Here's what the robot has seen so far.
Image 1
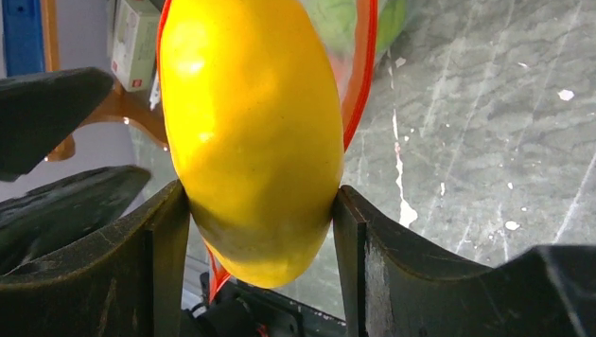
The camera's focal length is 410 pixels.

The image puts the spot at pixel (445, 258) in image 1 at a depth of 8.2 cm.
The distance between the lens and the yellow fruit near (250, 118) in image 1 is 9.9 cm.
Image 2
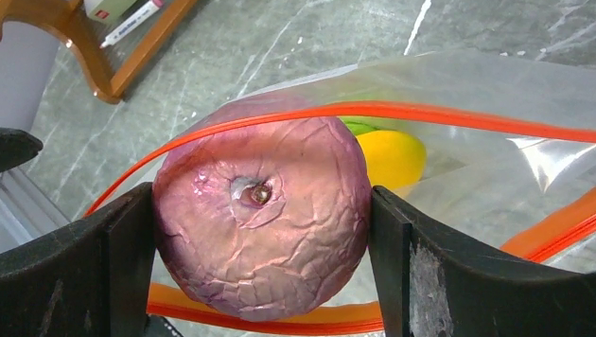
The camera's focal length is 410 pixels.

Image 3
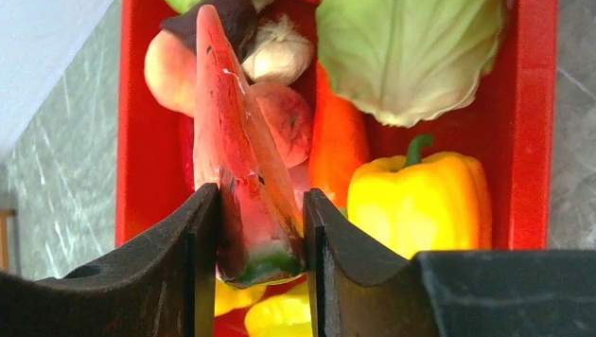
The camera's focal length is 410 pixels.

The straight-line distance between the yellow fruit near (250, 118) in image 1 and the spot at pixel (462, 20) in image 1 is 23.5 cm.
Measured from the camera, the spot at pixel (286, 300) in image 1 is 49.2 cm away.
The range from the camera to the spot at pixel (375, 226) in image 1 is 10.0 cm.
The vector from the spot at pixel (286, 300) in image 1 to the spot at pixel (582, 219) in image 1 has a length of 32.3 cm.
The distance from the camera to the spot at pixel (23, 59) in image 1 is 42.1 cm.
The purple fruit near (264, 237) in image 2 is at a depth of 11.9 cm.
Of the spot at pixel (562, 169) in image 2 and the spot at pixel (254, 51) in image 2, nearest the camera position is the spot at pixel (562, 169) in image 2.
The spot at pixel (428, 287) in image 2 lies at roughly 8.7 cm from the camera.
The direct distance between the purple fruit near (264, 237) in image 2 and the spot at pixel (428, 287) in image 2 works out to 4.9 cm.
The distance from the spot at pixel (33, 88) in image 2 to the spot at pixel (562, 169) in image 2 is 67.4 cm.
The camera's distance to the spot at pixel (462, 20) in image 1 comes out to 27.8 cm.
